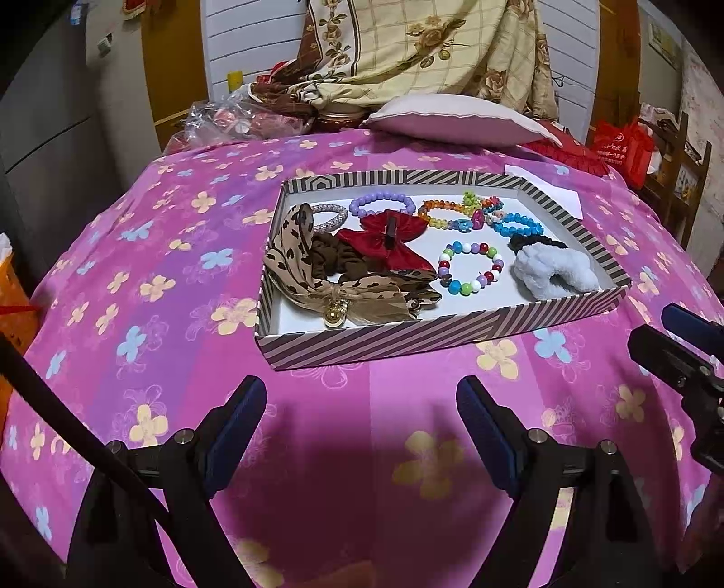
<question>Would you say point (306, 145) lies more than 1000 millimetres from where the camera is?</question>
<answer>no</answer>
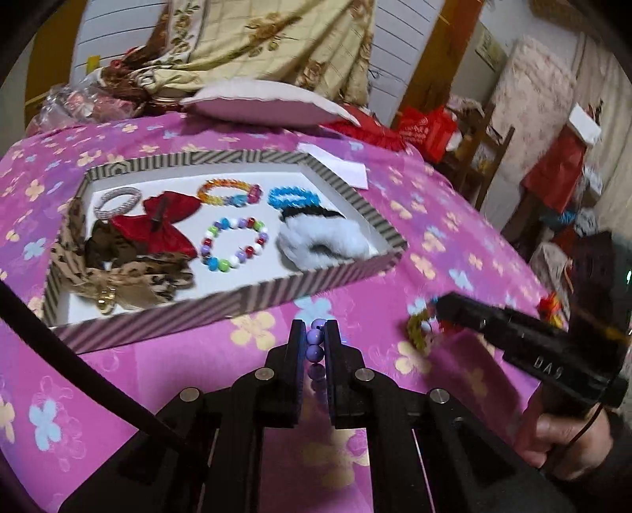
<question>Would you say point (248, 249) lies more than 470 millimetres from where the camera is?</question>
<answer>no</answer>
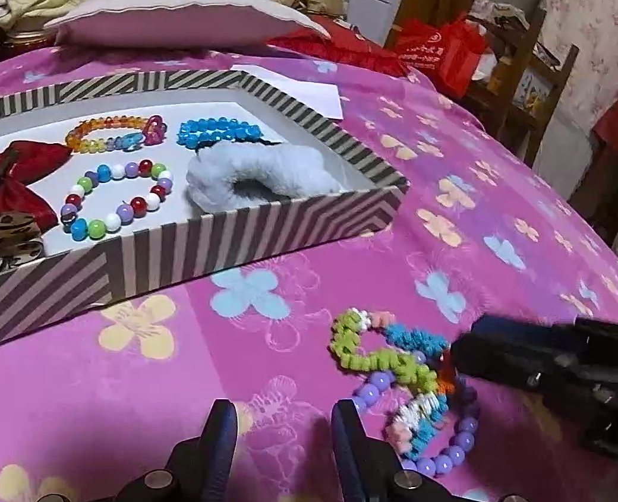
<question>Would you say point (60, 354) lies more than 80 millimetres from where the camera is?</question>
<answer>yes</answer>
